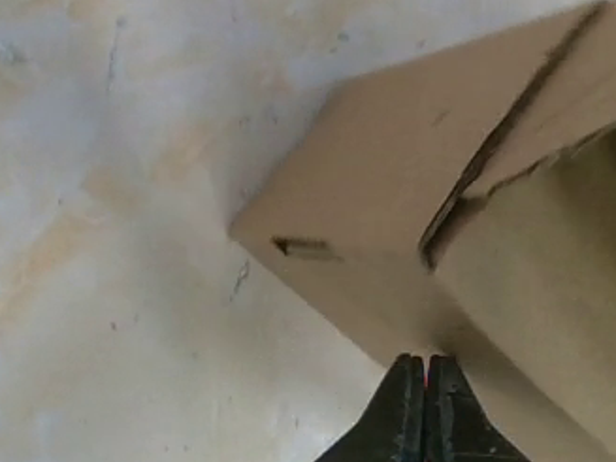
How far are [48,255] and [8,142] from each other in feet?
0.080

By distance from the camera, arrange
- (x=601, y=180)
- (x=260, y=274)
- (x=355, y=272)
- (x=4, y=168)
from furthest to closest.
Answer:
(x=260, y=274) → (x=4, y=168) → (x=355, y=272) → (x=601, y=180)

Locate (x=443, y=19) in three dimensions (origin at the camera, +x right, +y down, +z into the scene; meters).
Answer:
(0.037, -0.057, 0.219)

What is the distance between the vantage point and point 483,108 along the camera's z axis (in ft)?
0.440

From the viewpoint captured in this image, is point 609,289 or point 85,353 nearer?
point 609,289

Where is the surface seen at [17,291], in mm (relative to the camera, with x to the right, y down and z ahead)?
(-59, 13, 178)

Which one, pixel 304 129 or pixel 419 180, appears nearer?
pixel 419 180

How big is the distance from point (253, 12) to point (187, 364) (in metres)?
0.084

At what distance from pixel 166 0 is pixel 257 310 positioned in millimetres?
73

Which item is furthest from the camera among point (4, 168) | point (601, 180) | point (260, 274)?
point (260, 274)

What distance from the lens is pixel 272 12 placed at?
7.87 inches

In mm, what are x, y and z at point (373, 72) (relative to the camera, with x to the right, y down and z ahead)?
(17, -38, 200)

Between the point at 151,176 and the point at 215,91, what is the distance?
0.025 metres

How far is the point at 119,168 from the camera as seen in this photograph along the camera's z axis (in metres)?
0.186

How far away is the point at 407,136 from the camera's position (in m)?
0.152

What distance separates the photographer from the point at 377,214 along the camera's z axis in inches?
5.51

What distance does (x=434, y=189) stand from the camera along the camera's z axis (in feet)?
0.424

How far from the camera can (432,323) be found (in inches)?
5.58

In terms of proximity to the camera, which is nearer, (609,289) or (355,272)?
(609,289)

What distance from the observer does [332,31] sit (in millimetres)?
206

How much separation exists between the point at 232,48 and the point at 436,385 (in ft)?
0.340

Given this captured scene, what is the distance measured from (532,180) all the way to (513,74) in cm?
2.2

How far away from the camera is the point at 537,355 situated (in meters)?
0.128
